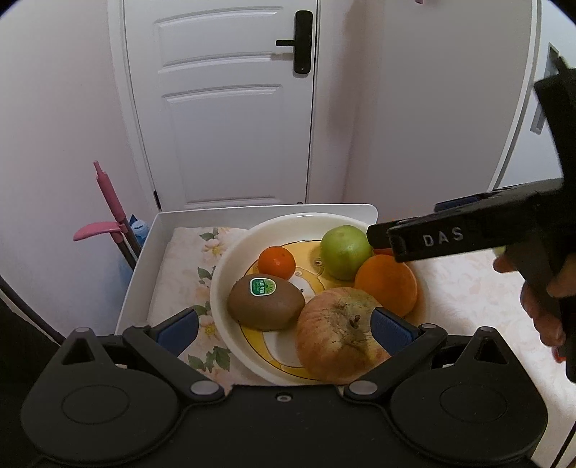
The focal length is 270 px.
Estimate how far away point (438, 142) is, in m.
0.53
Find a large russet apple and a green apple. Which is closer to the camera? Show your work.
Large russet apple: at (337, 348), depth: about 15.3 cm
Green apple: at (345, 247), depth: about 24.3 cm
Compare the depths: 15.3 < 24.3
Closer to the camera: large russet apple
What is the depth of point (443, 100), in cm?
47.4
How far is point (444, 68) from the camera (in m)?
0.43
